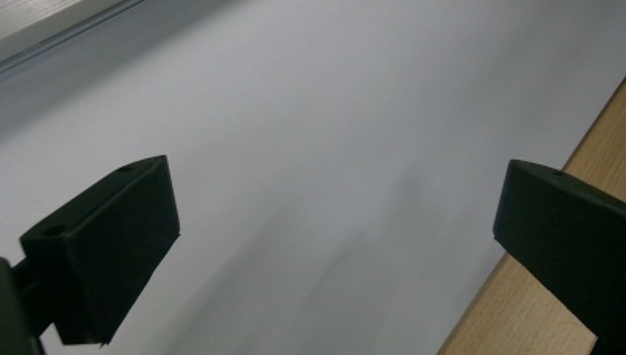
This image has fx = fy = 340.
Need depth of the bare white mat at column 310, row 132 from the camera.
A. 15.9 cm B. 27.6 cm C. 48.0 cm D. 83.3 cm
A
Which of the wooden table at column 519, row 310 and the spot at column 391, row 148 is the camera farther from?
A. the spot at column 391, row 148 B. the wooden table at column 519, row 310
A
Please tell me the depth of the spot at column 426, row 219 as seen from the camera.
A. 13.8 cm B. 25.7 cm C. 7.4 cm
A
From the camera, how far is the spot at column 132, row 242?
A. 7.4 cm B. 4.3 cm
A
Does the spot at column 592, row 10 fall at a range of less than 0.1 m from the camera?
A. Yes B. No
B
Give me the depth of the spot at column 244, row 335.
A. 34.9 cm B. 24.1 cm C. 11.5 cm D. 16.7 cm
C
